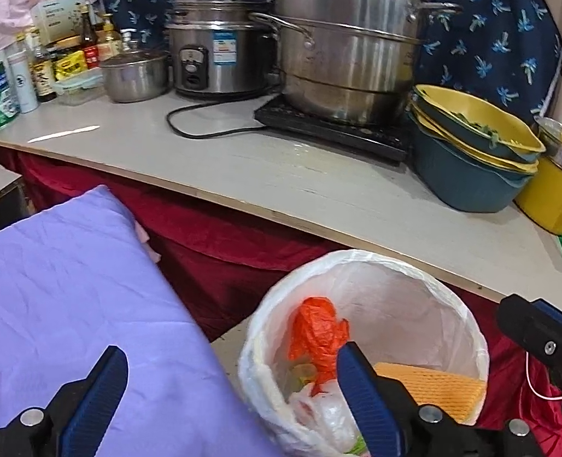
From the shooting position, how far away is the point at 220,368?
29.5 centimetres

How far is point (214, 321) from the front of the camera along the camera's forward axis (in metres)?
0.759

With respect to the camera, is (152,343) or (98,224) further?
(98,224)

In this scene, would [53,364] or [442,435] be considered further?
[53,364]

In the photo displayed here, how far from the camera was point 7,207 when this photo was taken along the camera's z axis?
1.855ft

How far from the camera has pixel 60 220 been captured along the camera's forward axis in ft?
1.375

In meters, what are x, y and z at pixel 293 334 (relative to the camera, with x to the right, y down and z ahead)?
(0.016, 0.121, 0.375)

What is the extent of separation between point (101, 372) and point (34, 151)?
689 mm

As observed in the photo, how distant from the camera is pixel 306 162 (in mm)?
530

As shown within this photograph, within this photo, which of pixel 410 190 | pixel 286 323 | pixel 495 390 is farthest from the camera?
pixel 495 390

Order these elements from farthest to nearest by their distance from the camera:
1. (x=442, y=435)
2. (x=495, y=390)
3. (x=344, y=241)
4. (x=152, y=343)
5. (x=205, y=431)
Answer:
(x=495, y=390) > (x=344, y=241) > (x=152, y=343) > (x=205, y=431) > (x=442, y=435)

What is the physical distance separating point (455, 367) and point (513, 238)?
25.8 centimetres

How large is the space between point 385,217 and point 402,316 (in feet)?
0.429

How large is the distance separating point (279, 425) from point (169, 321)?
15.9cm

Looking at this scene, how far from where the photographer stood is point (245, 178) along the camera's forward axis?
0.476 m

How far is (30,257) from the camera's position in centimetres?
35.9

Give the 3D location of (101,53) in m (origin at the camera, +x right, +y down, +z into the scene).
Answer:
(-0.547, -0.581, 0.863)

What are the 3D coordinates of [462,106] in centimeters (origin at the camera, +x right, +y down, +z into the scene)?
(34.1, -22.6, 52.9)

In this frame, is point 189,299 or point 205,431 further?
point 189,299

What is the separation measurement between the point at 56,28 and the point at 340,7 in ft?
3.180

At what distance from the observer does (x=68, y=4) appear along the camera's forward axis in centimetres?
80.4

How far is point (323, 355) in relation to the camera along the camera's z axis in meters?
0.351

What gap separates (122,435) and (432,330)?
355 mm
